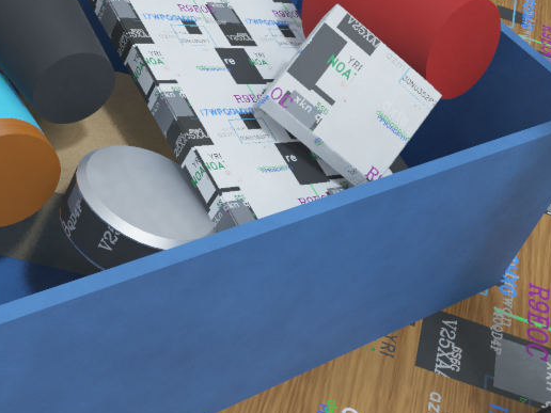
**Question:** depth from camera for pixel (35, 201)
Give it in mm. Return JSON.
**Answer:** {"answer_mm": 451}

**Question:** Which is farther from the spot the photo was taken from, pixel (88, 2) or the box at (349, 98)? Return JSON.
**Answer:** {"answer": "pixel (88, 2)"}

**Question:** Could you estimate how far the cup at (407, 9) is from the camera in mm? Return JSON.
**Answer:** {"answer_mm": 489}

**Question:** Please verify whether the lens is less than 300 mm from pixel (214, 36). Return JSON.
**Answer:** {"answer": false}

